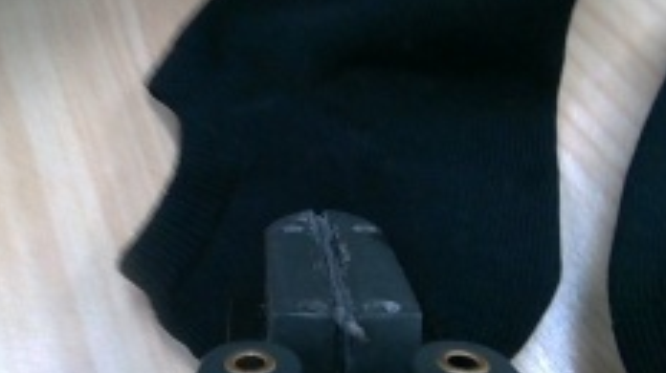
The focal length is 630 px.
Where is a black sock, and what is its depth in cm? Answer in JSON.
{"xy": [360, 73], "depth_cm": 12.3}
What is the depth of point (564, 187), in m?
0.11
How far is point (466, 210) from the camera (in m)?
0.10
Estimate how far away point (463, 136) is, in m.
0.10
